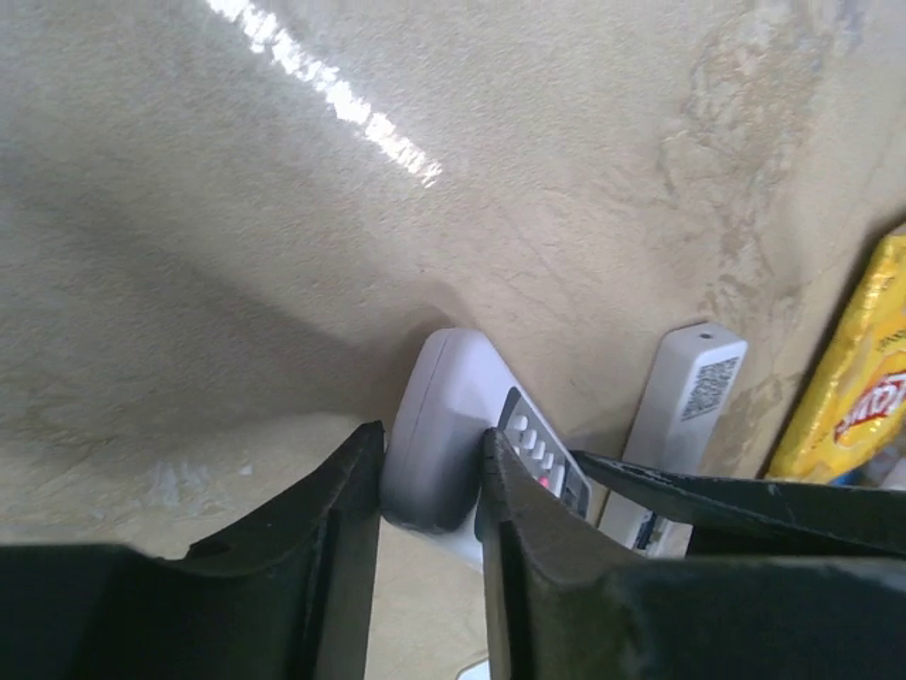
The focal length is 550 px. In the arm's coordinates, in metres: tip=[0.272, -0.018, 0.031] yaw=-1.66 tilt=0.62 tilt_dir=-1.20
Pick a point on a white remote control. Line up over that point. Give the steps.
White remote control: at (463, 390)
Spot straight below the gripper: (395, 394)
Error right in the picture ~ 0.005 m
Error up in the picture ~ 0.018 m
Picture right, in the arm's axes = (cos(yaw), sin(yaw)) = (cos(-1.66), sin(-1.66)) = (-0.089, -0.996)
Picture up, in the arm's axes = (-sin(yaw), cos(yaw)) = (0.996, -0.089)
Move = error right * picture right + error up * picture up = 0.005 * (-0.089, -0.996) + 0.018 * (0.996, -0.089) = (0.017, -0.007) m
Target = tip + move = (0.272, -0.018) + (0.017, -0.007) = (0.289, -0.025) m
Length of the move = sqrt(0.017**2 + (-0.007)**2) = 0.018 m
Lined up before the move (within 0.02 m)? 0.018 < 0.02, so yes
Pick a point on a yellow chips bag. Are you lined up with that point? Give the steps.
Yellow chips bag: at (851, 411)
Spot straight below the gripper: (395, 394)
Error right in the picture ~ 0.346 m
Error up in the picture ~ -0.148 m
Picture right, in the arm's axes = (cos(yaw), sin(yaw)) = (cos(-1.66), sin(-1.66)) = (-0.089, -0.996)
Picture up, in the arm's axes = (-sin(yaw), cos(yaw)) = (0.996, -0.089)
Move = error right * picture right + error up * picture up = 0.346 * (-0.089, -0.996) + (-0.148) * (0.996, -0.089) = (-0.178, -0.331) m
Target = tip + move = (0.272, -0.018) + (-0.178, -0.331) = (0.094, -0.349) m
Length of the move = sqrt((-0.178)**2 + (-0.331)**2) = 0.376 m
Lined up (within 0.02 m)? 0.376 >= 0.02, so no
